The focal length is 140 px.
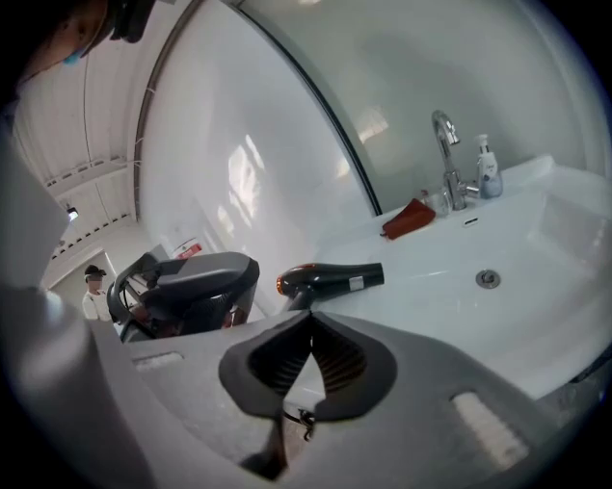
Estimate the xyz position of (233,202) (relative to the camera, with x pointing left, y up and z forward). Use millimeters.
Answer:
(420, 242, 774)

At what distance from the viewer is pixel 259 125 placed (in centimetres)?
50.4

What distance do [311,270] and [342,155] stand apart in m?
0.41

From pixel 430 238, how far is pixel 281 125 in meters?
0.66

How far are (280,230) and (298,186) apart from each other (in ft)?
0.80

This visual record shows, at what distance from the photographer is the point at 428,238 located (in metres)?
0.35

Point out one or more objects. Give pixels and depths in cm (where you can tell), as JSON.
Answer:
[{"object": "soap bottle", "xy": [489, 167]}, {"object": "hair dryer", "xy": [330, 280], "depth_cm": 30.2}]

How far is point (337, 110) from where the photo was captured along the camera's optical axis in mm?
495

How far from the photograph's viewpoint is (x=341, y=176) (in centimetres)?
48.6

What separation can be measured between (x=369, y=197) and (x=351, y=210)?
5.87 inches

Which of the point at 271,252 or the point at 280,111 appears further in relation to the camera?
the point at 271,252

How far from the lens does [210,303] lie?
9.9 cm

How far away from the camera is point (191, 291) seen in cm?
9.3

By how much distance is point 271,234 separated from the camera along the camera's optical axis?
0.76 metres

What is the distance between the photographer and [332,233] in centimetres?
60.6

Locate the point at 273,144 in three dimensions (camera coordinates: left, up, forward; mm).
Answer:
(138, 417, 527)

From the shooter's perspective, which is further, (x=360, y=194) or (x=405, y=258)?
(x=360, y=194)

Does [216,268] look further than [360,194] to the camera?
No
